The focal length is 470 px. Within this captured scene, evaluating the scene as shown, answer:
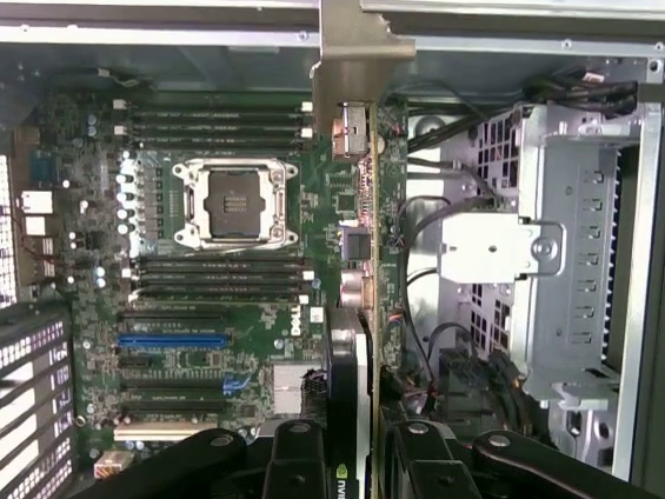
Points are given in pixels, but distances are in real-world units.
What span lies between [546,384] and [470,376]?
0.05m

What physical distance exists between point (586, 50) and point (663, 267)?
0.414 ft

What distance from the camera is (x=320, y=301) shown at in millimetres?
400

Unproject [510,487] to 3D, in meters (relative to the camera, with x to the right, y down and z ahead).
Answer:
(0.036, 0.049, 0.094)

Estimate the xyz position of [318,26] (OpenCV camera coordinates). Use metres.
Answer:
(-0.007, -0.112, 0.233)

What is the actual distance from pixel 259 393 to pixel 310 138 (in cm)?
22.4

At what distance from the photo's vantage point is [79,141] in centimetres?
37.7

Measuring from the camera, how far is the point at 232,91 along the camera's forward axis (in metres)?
0.38

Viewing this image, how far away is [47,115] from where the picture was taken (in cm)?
37.3

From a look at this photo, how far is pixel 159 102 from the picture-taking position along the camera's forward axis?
37.4cm

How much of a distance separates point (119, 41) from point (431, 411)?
0.34m

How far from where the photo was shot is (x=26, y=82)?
12.48 inches

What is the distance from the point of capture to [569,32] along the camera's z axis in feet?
0.78

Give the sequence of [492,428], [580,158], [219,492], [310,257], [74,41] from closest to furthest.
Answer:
[219,492]
[74,41]
[580,158]
[492,428]
[310,257]

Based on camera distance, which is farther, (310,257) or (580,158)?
(310,257)

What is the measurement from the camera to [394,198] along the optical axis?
0.39 meters
